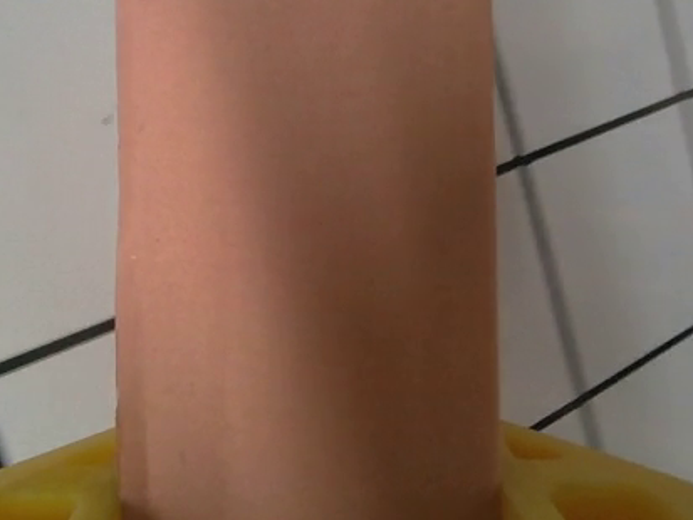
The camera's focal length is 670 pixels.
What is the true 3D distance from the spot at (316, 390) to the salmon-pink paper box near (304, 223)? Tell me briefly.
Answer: ~0.018 metres
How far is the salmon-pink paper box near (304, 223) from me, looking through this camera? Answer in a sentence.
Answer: It's 0.071 metres away.
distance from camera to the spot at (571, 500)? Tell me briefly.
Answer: 0.073 metres from the camera.
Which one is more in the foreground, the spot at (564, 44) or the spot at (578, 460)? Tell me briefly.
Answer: The spot at (578, 460), it seems.
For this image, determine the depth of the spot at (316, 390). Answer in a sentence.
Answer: The camera is 0.072 metres from the spot at (316, 390).
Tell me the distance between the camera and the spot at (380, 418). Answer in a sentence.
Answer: The spot at (380, 418) sits about 0.073 metres away.
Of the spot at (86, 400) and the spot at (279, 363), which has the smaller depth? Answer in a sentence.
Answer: The closer one is the spot at (279, 363).
